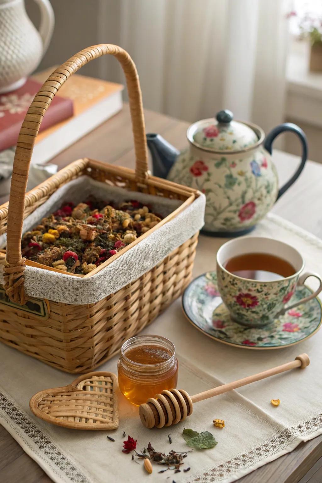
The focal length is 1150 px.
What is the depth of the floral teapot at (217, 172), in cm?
123.5
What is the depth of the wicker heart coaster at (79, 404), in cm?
101.9
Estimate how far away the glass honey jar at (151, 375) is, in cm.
102.6
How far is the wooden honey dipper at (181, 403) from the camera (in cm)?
100.1
